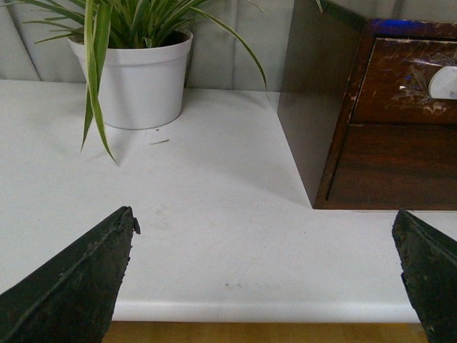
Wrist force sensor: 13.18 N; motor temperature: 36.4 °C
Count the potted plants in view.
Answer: One potted plant
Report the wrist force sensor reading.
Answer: 13.18 N
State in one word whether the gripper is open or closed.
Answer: Open
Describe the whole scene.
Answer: A white surface holds a green, long-leaved plant in a white pot at the back left and a dark brown wooden piece with drawers at the right. Two dark gripper fingers reach in from the lower left and right edges. A pale, greyish backdrop is behind the objects, and a strip of brown shows below the front edge of the surface.
In order to align with the drawer located at (389, 85), should the arm translate left or right? Tell me briefly.
Answer: Pretty sure it's right.
